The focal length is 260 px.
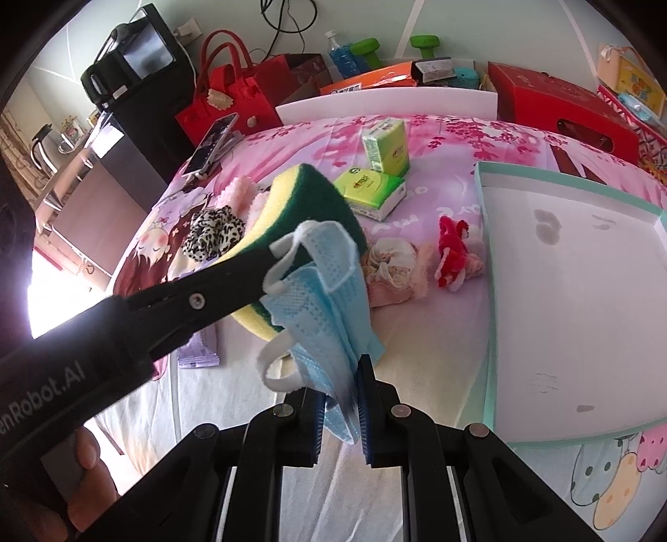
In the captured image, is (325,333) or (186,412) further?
(186,412)

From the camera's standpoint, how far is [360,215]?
0.237 metres

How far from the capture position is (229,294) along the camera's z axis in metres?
0.083

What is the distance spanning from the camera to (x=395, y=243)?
0.181m

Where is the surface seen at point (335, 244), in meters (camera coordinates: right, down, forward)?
(-0.001, -0.018, 0.093)

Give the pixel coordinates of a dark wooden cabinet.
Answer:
(96,183)

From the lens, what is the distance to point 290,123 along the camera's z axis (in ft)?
1.402

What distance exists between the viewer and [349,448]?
0.144 meters

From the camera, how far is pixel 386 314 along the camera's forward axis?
181 millimetres

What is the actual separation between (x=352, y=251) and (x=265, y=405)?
13.9cm

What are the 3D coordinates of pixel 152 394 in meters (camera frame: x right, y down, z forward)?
(-0.201, 0.108, 0.209)

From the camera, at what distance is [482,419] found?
0.413 feet

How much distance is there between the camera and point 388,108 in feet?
1.129

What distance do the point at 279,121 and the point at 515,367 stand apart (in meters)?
0.558

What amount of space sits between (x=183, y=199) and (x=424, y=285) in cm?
41.6

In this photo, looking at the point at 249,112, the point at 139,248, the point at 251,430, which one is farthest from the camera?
the point at 249,112

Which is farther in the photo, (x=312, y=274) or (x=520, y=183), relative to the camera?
(x=520, y=183)

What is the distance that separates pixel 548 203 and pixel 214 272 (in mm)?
284
